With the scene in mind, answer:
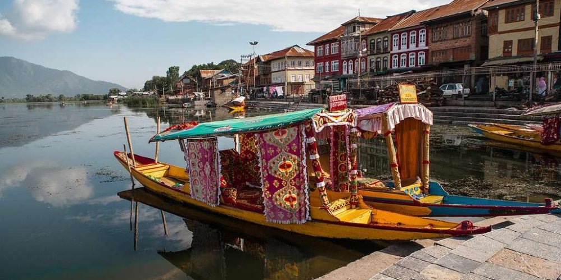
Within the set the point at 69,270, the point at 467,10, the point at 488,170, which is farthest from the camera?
the point at 467,10

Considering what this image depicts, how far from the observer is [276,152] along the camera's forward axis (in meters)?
7.29

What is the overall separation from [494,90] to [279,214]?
21.1m

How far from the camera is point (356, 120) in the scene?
795 centimetres

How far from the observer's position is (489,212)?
7.05m

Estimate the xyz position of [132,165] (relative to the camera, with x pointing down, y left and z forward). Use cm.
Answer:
(90, 514, 1299)

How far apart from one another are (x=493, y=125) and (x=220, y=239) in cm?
1609

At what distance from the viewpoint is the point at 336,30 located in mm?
48989

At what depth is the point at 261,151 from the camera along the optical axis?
7465 mm

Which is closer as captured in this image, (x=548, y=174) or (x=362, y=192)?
(x=362, y=192)

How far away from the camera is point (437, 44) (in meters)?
33.6

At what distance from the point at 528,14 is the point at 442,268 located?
90.4ft

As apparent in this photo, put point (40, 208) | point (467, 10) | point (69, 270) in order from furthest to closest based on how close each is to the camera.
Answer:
point (467, 10) → point (40, 208) → point (69, 270)

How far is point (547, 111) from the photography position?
13.6 metres

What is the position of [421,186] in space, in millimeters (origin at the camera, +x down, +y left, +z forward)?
(1107, -3341, 8853)

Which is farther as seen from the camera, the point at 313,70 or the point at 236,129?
the point at 313,70

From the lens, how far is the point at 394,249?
656 cm

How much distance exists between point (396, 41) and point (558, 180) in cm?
2930

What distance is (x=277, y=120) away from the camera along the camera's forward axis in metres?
7.41

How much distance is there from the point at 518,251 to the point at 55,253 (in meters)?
8.90

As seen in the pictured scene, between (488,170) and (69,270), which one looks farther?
(488,170)

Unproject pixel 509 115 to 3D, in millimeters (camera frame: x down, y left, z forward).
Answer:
(-1375, -12987, 21202)

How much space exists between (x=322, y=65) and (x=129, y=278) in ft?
146
